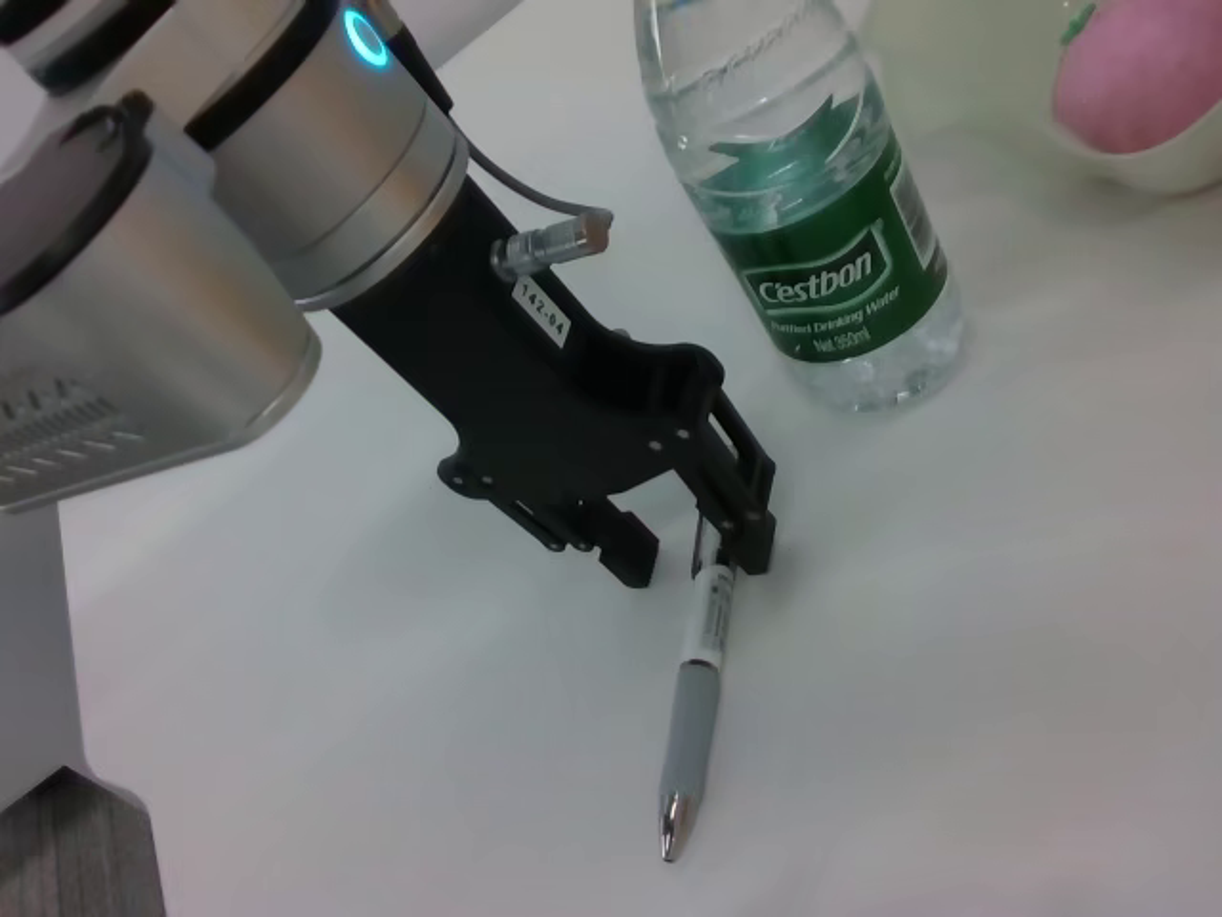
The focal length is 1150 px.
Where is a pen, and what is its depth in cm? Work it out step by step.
Position in the image: (692, 713)
Endpoints: (675, 687), (720, 694)
Size in the image = √((720 - 675)² + (694 - 687)²) = 46 px
Real size ≈ 1.3 cm
Distance from the camera = focal length × real size / size in the image = 1150 × 1.3 / 46 = 32.5 cm
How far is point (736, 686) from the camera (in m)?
0.330
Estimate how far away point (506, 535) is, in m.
0.428
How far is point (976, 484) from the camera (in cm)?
33.5
